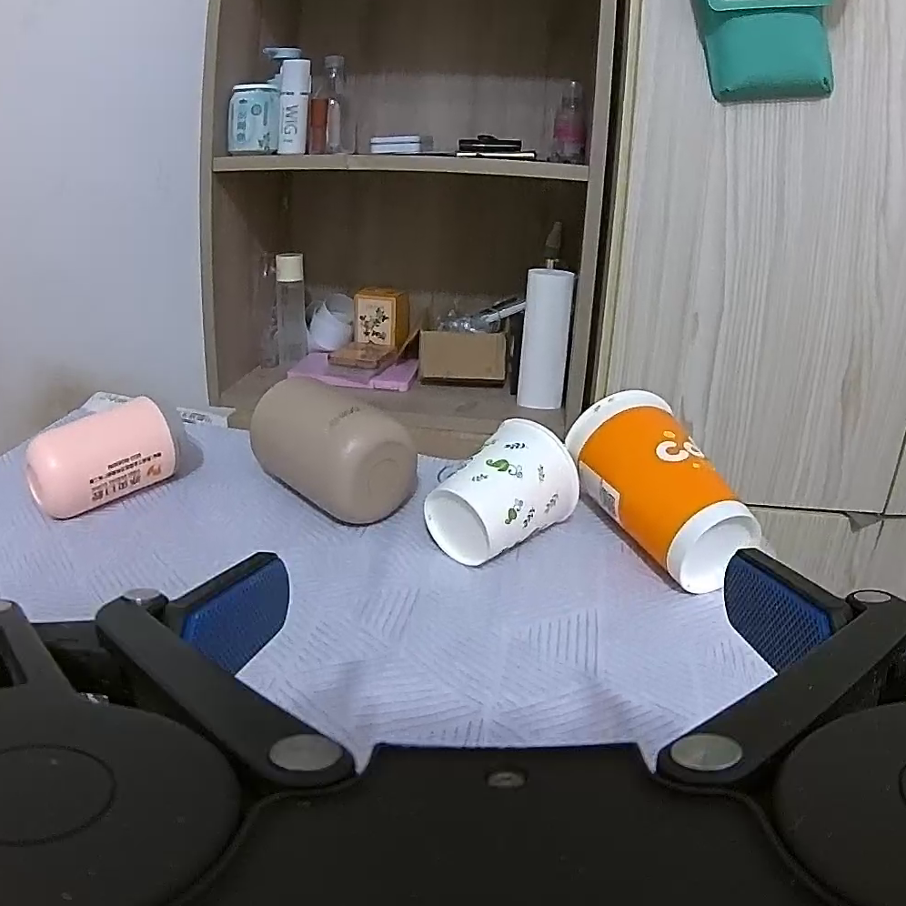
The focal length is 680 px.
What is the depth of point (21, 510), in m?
0.39
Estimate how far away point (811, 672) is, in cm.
6.9
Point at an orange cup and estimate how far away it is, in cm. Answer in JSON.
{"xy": [640, 465], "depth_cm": 41.9}
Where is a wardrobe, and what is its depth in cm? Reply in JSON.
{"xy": [812, 280], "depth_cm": 67.5}
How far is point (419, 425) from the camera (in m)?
0.83
